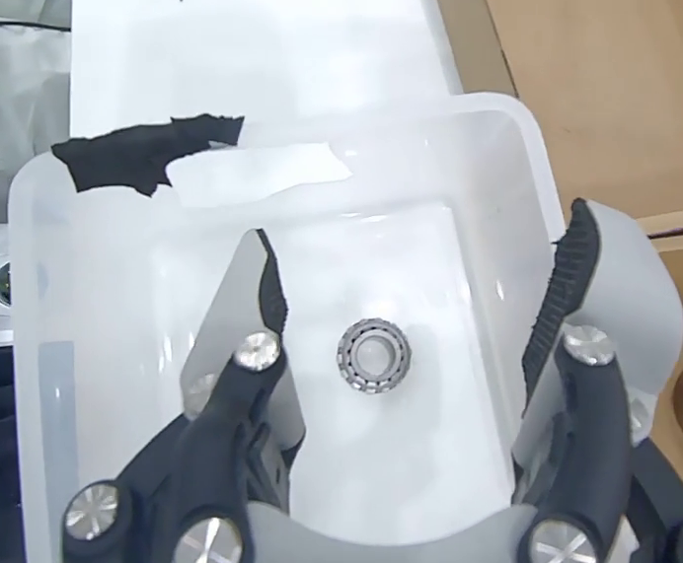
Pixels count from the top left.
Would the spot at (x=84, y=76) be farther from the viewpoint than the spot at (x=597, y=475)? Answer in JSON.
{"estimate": true}
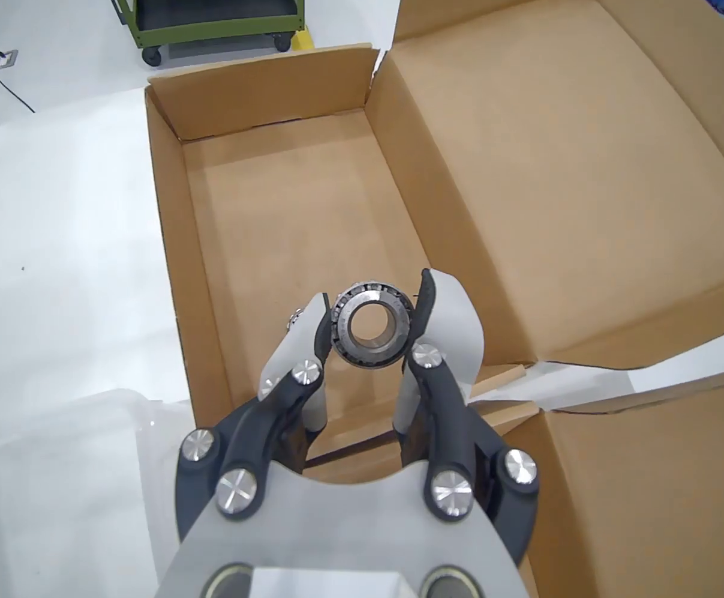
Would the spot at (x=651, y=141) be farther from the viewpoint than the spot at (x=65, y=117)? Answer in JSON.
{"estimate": false}
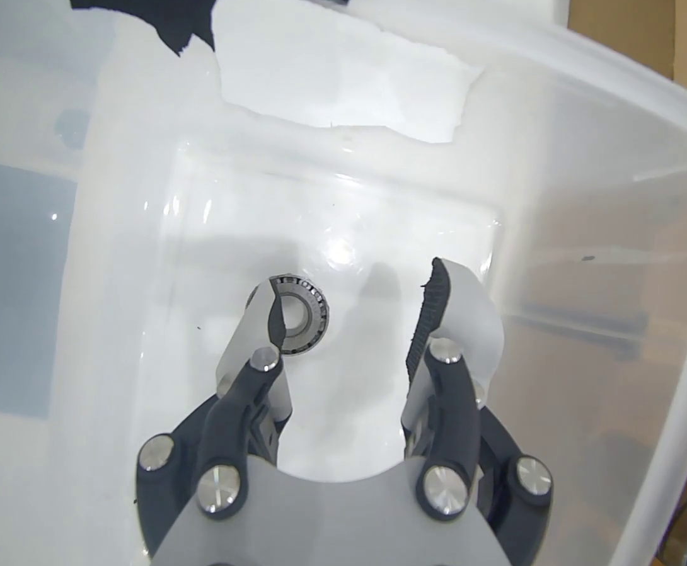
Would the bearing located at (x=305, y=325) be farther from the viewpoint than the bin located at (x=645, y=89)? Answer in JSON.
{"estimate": true}
